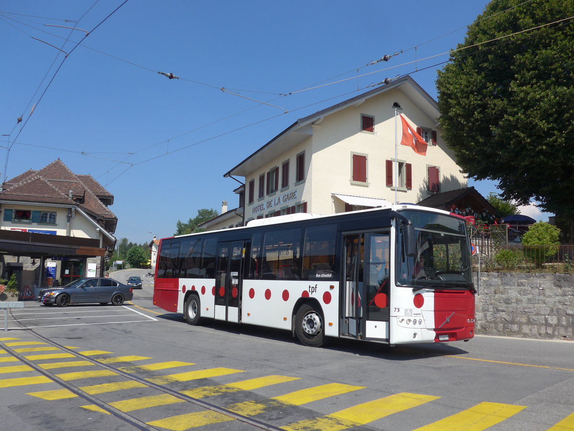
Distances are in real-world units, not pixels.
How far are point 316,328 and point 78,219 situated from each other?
1417 inches

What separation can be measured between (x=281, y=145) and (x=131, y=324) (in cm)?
1491

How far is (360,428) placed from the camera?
5363mm

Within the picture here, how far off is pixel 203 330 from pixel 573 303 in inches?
450

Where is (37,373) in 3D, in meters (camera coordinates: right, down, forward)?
(-4.26, 2.69, 8.55)

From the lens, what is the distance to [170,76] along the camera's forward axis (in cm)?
1766

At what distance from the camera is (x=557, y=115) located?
21.1 metres

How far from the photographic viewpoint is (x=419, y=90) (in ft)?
97.7

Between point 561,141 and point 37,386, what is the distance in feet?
68.2

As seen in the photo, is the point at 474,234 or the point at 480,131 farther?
the point at 480,131

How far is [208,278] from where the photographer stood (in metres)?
16.6

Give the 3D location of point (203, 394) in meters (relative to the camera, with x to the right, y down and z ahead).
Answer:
(-1.16, 2.49, 6.98)

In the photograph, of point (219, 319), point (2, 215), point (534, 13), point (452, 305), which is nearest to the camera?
point (452, 305)

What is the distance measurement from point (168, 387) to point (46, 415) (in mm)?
1904

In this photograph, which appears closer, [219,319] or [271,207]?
[219,319]

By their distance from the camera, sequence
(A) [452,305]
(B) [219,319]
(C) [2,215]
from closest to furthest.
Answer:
(A) [452,305]
(B) [219,319]
(C) [2,215]

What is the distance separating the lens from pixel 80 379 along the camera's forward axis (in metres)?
8.01

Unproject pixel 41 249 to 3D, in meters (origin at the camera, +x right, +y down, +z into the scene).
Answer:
(-14.75, 2.06, 30.20)

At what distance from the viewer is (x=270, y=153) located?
3091 centimetres

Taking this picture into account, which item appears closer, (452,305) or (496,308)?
(452,305)

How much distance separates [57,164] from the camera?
5078 centimetres

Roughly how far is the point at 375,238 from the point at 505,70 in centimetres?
1731

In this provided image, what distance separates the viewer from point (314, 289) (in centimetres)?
1192
